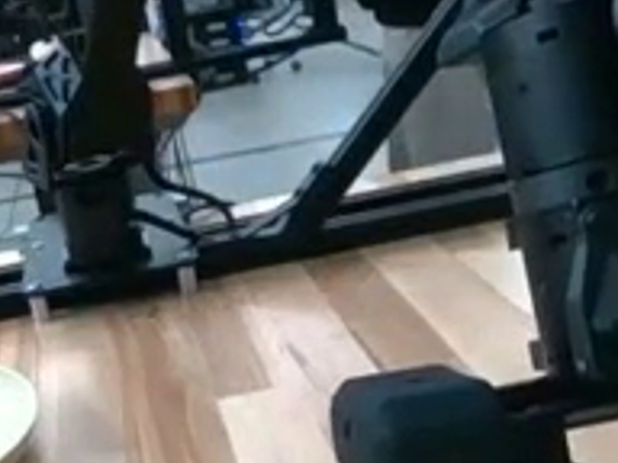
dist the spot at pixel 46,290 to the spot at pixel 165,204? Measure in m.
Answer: 0.141
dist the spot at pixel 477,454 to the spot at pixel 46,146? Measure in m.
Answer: 0.490
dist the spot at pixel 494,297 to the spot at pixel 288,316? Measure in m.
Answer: 0.130
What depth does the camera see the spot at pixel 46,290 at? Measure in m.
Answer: 0.769
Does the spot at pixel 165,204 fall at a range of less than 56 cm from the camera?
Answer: no
